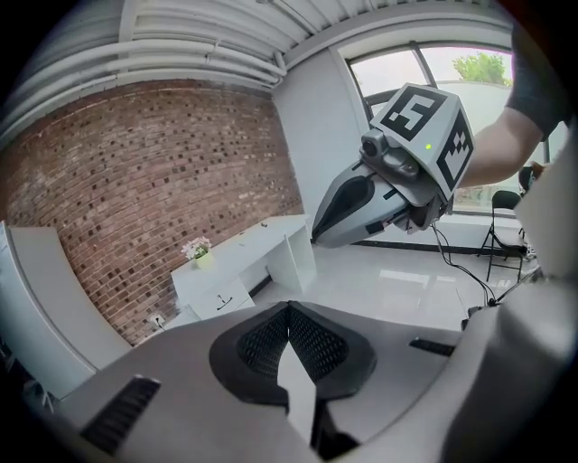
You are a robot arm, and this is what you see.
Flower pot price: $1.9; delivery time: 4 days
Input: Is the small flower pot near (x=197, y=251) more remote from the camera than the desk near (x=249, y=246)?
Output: no
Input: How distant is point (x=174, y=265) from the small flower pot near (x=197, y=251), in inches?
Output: Somewhere around 18.4 inches.
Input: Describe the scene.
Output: A wide-angle view shows a bright room with a brick wall, a white desk with a small potted flower on it, and a large window. On the right, an arm reaches in beside a second grey gripper carrying a cube with black and white markers. A black chair stands near the window.
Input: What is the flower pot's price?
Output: $1.9
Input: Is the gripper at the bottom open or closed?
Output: The gripper looks closed, with its black fingertips meeting.
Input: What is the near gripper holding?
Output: Nothing that can be seen
